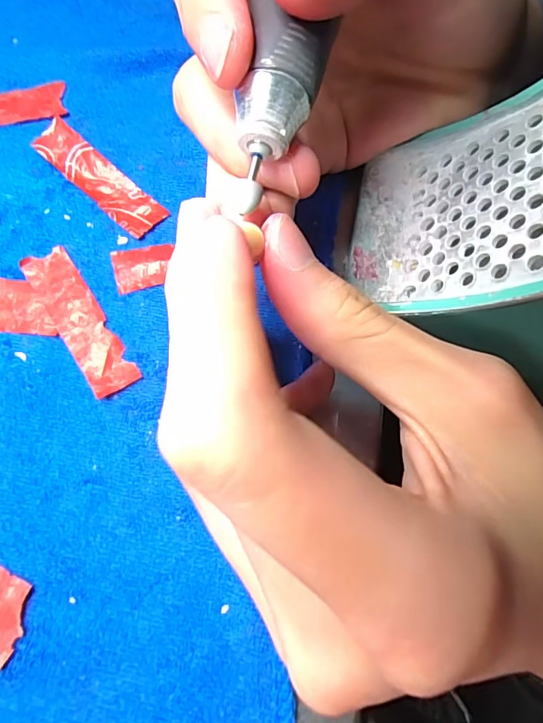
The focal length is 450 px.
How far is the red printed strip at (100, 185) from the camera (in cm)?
17.4
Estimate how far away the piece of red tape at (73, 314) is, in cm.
15.6
